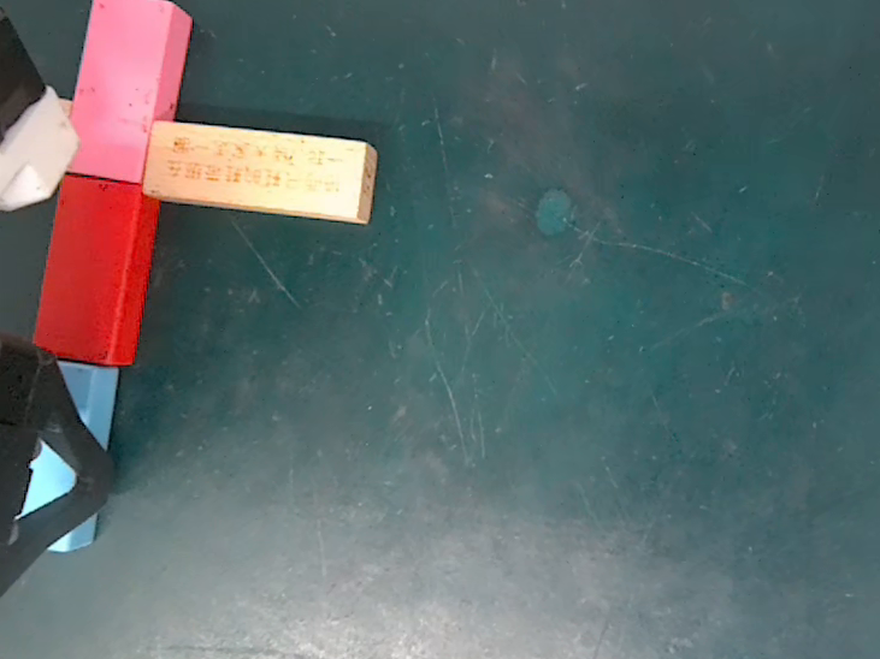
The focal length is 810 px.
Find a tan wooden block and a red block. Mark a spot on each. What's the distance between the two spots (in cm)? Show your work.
Tan wooden block: at (263, 171), depth ≈ 27.9 cm
Red block: at (98, 271), depth ≈ 28.2 cm
Gap in the image plane ≈ 6.7 cm
Depth gap = 28.2 − 27.9 = 0.3 cm
Total distance = √(gap in the image plane² + depth gap²) = √(6.7² + 0.3²) = 6.7 cm
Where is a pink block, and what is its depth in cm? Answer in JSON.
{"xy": [128, 84], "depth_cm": 28.4}
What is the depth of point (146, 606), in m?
0.283
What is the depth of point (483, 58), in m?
0.294
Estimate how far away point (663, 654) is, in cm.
27.5
